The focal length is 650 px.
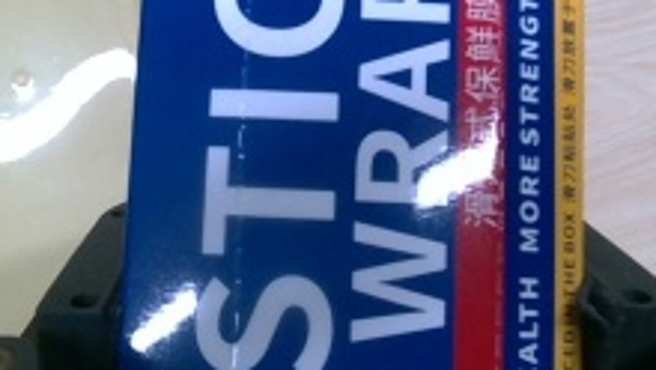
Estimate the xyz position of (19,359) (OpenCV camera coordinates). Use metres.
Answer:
(-0.033, 0.018, 0.065)

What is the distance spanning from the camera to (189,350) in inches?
2.85

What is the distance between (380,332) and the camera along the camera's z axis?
0.075 metres

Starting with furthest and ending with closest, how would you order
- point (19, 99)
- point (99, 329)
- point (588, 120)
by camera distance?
point (588, 120), point (19, 99), point (99, 329)

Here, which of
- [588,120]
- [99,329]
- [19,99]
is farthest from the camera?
[588,120]

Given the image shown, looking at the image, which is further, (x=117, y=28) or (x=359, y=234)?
(x=117, y=28)

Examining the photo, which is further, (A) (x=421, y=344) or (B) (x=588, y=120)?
(B) (x=588, y=120)

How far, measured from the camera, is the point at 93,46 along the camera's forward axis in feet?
1.098

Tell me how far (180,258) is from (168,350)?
11mm

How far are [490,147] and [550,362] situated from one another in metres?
0.026

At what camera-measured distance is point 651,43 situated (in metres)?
0.417

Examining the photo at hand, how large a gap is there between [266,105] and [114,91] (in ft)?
0.938

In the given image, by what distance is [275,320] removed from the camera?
0.242 feet

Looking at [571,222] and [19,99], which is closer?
[571,222]

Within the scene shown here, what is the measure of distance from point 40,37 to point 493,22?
1.004 ft

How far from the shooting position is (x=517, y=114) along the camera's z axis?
0.263ft

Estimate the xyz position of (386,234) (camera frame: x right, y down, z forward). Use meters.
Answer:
(0.007, 0.006, 0.076)

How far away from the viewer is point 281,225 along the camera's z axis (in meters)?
0.075

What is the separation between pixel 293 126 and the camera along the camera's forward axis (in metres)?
0.077

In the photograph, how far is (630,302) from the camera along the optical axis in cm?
7.7

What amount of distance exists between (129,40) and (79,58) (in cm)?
2.8

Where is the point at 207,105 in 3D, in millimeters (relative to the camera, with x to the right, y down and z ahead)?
(-14, -9, 76)
